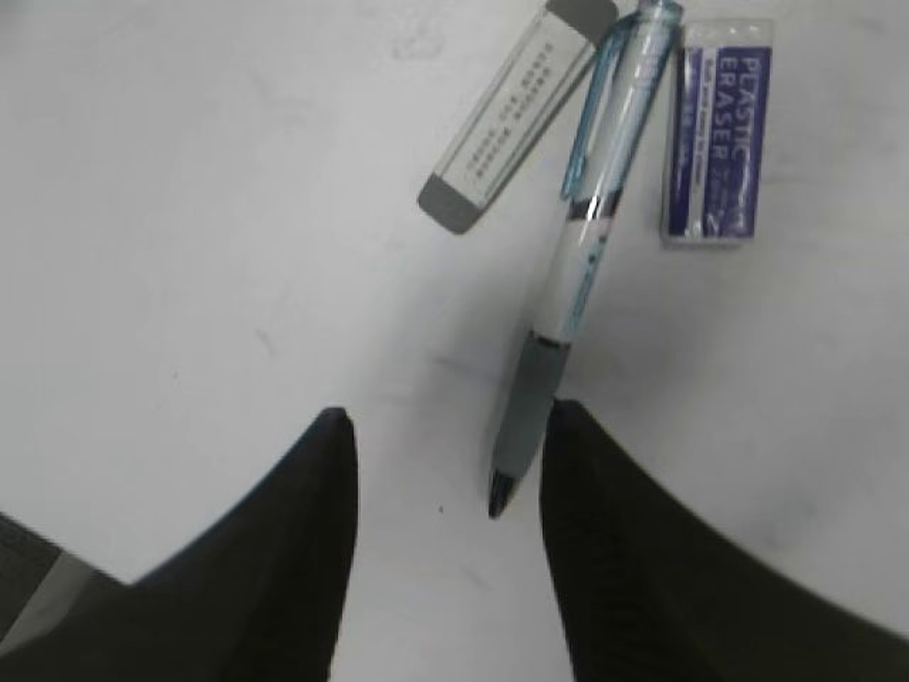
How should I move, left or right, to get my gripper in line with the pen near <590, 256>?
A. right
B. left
A. right
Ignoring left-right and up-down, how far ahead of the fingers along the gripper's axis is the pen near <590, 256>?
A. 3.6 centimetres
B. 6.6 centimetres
B. 6.6 centimetres
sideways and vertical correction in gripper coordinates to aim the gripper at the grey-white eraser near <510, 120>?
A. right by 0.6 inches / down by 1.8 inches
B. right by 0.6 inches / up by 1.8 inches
B. right by 0.6 inches / up by 1.8 inches
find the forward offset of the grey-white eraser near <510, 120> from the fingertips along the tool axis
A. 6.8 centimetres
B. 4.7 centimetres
A. 6.8 centimetres
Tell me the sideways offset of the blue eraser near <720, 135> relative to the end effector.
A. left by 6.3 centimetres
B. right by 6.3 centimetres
B. right by 6.3 centimetres
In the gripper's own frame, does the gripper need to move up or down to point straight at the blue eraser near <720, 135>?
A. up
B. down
A. up
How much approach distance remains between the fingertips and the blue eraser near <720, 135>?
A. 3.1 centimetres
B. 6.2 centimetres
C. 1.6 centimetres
B. 6.2 centimetres
